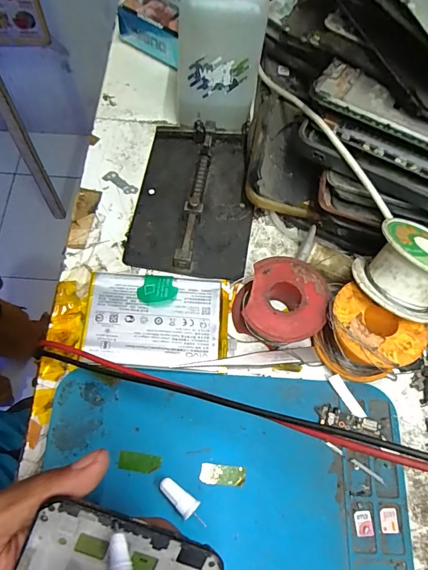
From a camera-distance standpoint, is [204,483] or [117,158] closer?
[204,483]

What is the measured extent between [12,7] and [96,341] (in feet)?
4.68

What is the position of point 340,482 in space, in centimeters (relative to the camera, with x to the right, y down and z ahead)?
(6.9, 10.9, 20.2)

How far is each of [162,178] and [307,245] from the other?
116mm

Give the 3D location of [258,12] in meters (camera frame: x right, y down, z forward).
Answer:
(0.023, -0.150, 0.253)

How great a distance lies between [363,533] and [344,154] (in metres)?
0.21

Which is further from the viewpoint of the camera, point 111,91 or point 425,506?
point 111,91

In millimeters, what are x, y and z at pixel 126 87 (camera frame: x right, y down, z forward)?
(-72, -152, 335)

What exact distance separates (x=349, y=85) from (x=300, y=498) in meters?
0.24

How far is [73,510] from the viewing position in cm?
12.3

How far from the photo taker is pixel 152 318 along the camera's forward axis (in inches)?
9.14

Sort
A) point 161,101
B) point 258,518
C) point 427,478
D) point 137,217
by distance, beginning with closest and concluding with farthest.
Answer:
point 258,518 → point 427,478 → point 137,217 → point 161,101

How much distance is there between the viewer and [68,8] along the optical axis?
1.25 metres

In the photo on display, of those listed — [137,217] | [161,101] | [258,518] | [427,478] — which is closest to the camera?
[258,518]

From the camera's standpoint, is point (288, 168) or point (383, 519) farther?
point (288, 168)

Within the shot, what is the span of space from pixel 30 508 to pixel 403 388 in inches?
8.29

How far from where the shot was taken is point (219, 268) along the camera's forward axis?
255 millimetres

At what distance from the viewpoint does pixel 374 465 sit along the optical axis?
206 millimetres

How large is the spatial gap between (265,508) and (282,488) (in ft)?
0.05

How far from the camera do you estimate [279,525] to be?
7.41 inches

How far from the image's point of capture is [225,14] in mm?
254

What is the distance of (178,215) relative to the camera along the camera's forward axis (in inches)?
10.79

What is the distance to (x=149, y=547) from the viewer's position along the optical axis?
12.5 cm
